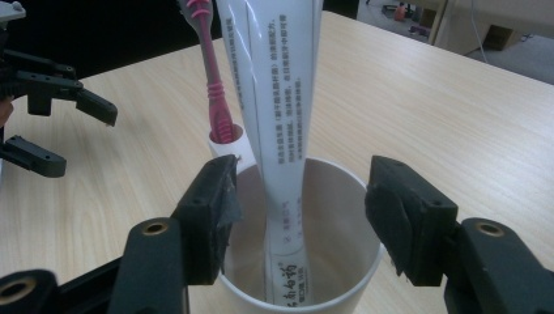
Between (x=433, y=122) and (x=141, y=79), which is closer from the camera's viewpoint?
(x=433, y=122)

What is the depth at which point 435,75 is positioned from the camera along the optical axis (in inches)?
15.51

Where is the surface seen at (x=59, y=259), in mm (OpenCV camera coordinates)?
(-170, 80, 220)

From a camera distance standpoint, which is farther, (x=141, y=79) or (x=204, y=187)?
(x=141, y=79)

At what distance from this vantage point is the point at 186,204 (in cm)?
6.8

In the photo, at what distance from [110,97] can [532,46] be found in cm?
257.1

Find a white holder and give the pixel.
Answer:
(229,148)

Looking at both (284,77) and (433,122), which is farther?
(433,122)

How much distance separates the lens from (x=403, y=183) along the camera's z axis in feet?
0.258

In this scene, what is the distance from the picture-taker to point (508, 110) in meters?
0.327

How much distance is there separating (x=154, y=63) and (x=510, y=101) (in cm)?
50.8

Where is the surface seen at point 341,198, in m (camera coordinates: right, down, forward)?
(0.034, 0.022, 0.149)

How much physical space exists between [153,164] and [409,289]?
0.833ft

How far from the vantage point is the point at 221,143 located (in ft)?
0.529

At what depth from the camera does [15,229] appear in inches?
9.58

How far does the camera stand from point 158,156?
0.302m

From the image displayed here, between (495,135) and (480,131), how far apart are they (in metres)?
0.015

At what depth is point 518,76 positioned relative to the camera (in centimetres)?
38.2
